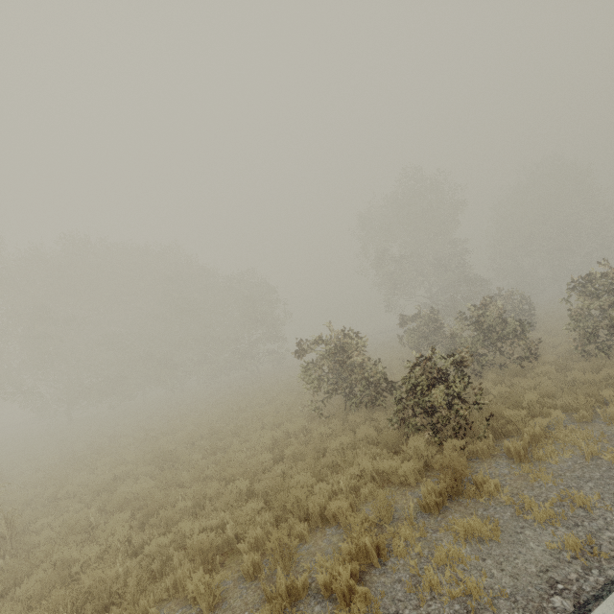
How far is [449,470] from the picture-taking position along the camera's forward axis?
5.76m

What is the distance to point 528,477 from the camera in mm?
5891

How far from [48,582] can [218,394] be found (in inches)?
778

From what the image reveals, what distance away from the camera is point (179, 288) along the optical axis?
105 ft

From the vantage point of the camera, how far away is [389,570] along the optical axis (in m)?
4.51

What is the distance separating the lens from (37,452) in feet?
62.7

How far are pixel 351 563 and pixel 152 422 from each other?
19.7 metres

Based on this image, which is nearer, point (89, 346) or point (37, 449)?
point (37, 449)

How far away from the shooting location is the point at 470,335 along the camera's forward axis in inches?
529

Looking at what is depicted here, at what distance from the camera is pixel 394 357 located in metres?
23.0

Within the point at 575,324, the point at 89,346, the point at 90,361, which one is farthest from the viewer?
the point at 89,346

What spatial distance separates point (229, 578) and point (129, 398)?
94.3 feet

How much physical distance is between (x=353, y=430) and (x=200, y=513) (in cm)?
537

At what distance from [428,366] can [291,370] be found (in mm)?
24918

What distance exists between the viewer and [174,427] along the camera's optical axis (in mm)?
16969

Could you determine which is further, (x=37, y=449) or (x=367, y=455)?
(x=37, y=449)

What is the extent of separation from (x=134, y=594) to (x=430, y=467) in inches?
248

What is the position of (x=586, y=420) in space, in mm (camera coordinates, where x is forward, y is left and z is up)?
(7504, -6836, -2779)

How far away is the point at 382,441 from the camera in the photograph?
837cm

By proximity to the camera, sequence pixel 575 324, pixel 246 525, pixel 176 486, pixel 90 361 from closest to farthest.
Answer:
pixel 246 525, pixel 176 486, pixel 575 324, pixel 90 361

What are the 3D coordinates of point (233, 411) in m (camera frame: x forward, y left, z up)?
(18.62, 4.45, -6.32)

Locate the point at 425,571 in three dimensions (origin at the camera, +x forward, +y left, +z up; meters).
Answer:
(4.09, -1.58, -3.52)

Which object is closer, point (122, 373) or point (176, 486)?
point (176, 486)
